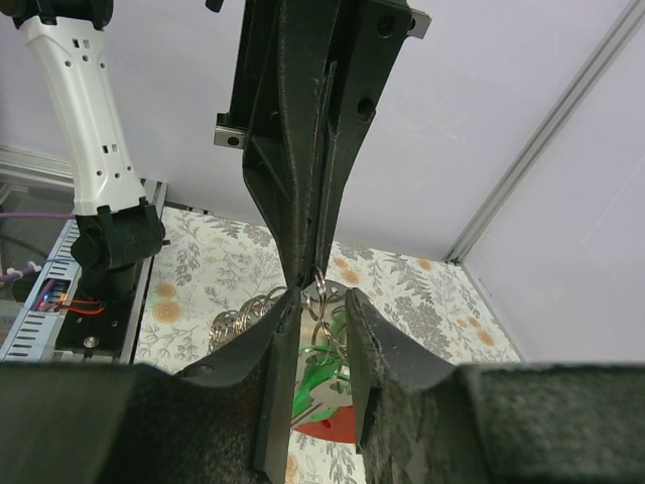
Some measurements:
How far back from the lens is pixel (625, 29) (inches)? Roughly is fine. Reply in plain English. The camera is separated from pixel (625, 29) by 29 in.
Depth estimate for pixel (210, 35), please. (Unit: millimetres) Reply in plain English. In this image, the depth of pixel (210, 35) is roughly 628 mm.
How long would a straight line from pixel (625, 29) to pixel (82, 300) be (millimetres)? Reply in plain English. From pixel (625, 29) to pixel (82, 300) it is 1011 mm.
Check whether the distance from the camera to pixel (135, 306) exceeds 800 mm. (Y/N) N.
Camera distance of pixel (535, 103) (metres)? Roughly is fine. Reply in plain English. From where the picture was taken, pixel (535, 103) is about 0.81 m away.
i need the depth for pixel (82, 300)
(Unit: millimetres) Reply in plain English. Pixel (82, 300) is at a depth of 496 mm.
